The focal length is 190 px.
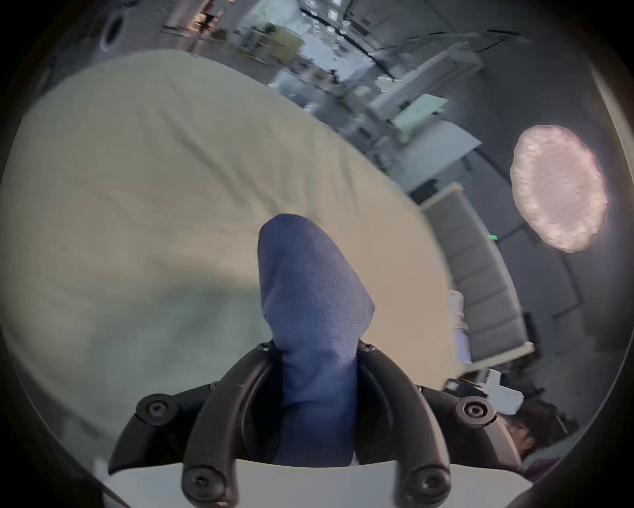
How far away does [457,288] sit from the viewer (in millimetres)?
919

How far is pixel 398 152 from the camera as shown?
3396 millimetres

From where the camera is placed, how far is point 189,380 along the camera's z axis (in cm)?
12.9

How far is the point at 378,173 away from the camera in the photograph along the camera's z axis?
98.0 centimetres

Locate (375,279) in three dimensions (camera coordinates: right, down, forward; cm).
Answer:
(13.4, 5.7, 41.5)

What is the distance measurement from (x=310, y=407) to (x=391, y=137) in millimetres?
3739

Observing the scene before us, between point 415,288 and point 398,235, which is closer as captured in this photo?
point 415,288

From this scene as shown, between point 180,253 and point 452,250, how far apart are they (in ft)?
4.345

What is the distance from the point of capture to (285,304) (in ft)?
0.295

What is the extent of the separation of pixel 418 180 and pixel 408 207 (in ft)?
7.028

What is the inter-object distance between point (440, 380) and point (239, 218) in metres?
0.691

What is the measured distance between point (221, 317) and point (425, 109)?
180.90 inches

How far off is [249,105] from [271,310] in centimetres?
64.0

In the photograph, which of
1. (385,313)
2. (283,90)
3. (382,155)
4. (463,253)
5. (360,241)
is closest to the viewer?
(385,313)

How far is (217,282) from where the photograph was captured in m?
0.196

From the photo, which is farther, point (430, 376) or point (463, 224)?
point (463, 224)

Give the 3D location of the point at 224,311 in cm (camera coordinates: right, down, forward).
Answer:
(-10.3, 6.3, 18.6)

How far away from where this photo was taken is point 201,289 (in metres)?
0.181

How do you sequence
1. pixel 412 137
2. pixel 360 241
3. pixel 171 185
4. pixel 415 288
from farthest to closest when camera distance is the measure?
pixel 412 137 → pixel 415 288 → pixel 360 241 → pixel 171 185

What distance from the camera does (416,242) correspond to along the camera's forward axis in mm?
803

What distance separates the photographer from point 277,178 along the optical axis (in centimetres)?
35.6

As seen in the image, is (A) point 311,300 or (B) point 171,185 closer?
(A) point 311,300

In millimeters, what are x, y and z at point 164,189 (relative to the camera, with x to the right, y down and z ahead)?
(-209, -90, 191)
